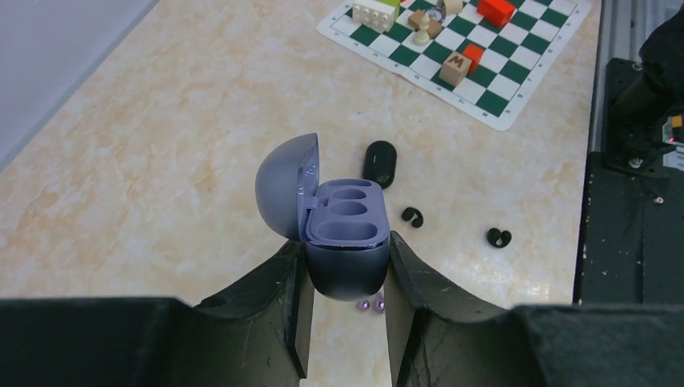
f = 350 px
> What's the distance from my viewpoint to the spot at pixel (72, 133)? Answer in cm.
Maybe 47.0 cm.
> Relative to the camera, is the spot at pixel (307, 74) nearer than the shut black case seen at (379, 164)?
Nope
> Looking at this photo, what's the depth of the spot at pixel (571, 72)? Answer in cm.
Depth: 51.6 cm.
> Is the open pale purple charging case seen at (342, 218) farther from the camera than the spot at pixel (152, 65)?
Nope
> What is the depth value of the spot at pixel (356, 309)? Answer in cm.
It's roughly 37.3 cm from the lens.
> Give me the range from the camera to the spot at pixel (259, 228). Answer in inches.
The camera is 16.2 in from the spot at pixel (259, 228).
